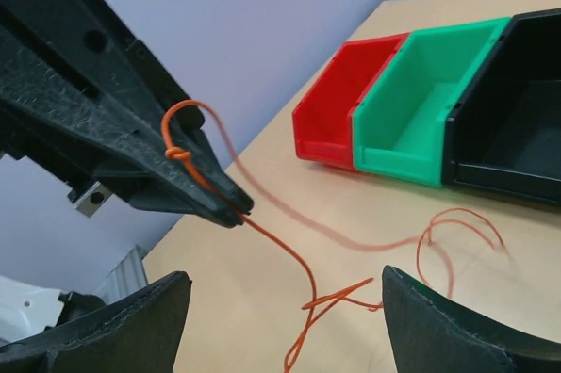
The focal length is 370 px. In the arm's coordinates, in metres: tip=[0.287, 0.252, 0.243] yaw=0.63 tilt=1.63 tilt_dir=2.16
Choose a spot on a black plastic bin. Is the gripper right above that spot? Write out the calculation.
Black plastic bin: at (520, 129)
Going straight down, the gripper lands at: (284, 276)
Error right in the image ≈ 0.152 m
Error up in the image ≈ 0.243 m
Image right, in the arm's axes = (cos(yaw), sin(yaw)) = (cos(0.63), sin(0.63)) = (0.808, 0.589)
Image up, in the arm's axes = (-sin(yaw), cos(yaw)) = (-0.589, 0.808)
Move = error right × image right + error up × image up = 0.152 × (0.808, 0.589) + 0.243 × (-0.589, 0.808) = (-0.020, 0.286) m
Target = tip + move = (0.287, 0.252) + (-0.020, 0.286) = (0.267, 0.538) m
Length of the move = √((-0.020)² + 0.286²) = 0.287 m
Lined up (within 0.02 m)? 0.287 ≥ 0.02, so no
